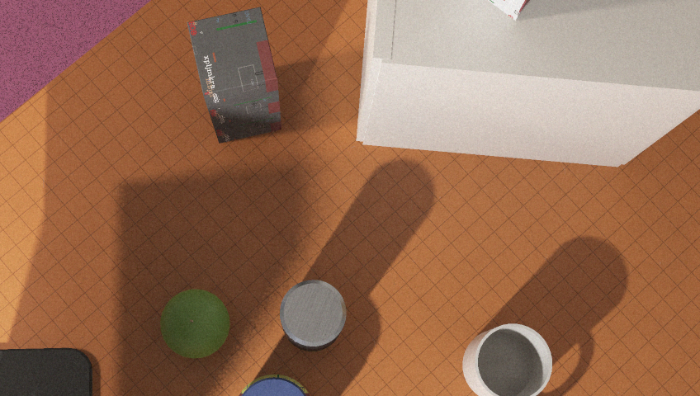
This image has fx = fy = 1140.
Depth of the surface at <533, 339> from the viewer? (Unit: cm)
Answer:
118.8 centimeters
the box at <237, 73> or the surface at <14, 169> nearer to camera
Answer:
the box at <237, 73>
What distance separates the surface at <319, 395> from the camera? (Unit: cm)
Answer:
123.2 centimeters
